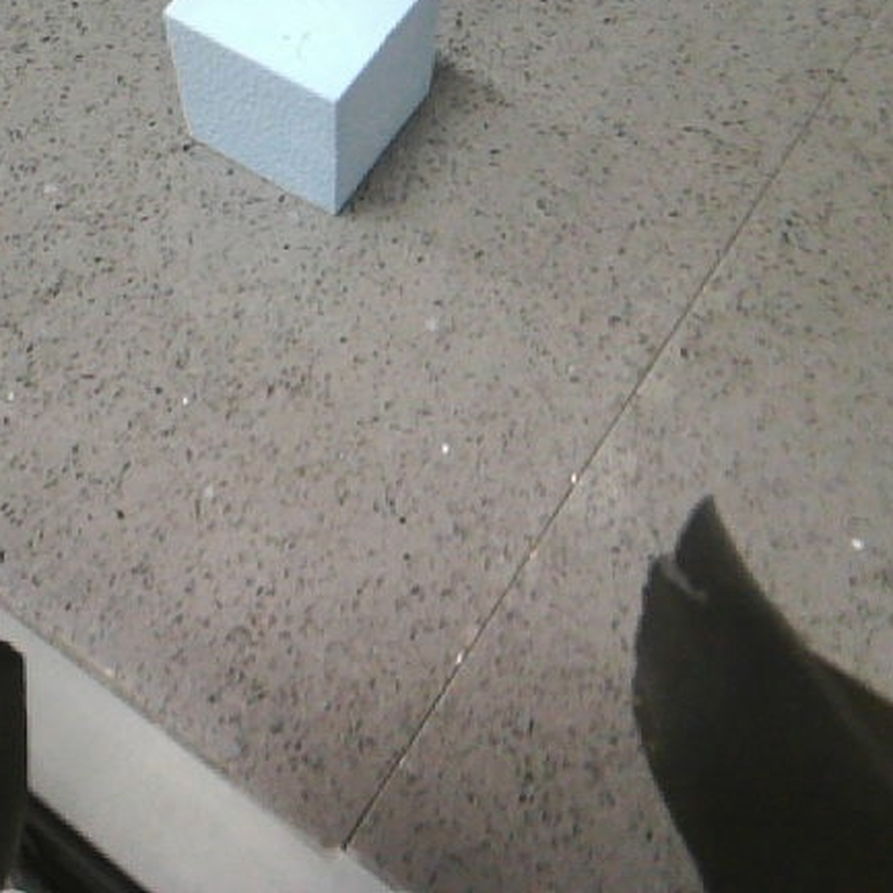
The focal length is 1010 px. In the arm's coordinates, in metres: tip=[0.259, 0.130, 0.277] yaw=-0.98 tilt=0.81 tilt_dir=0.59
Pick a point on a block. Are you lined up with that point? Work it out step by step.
Block: at (300, 31)
Spot straight below the gripper: (332, 773)
Gap right in the picture ≈ -0.003 m
Gap up in the picture ≈ 0.187 m
Picture right, in the arm's axes = (cos(yaw), sin(yaw)) = (cos(-0.98), sin(-0.98)) = (0.557, -0.830)
Picture up, in the arm's axes = (-sin(yaw), cos(yaw)) = (0.830, 0.557)
Move = gap right × picture right + gap up × picture up = -0.003 × (0.557, -0.830) + 0.187 × (0.830, 0.557) = (0.154, 0.107) m
Goal = tip + move = (0.259, 0.130) + (0.154, 0.107) = (0.413, 0.237) m
Length of the move = √(0.154² + 0.107²) = 0.188 m
Lined up (within 0.02 m)? 0.188 ≥ 0.02, so no
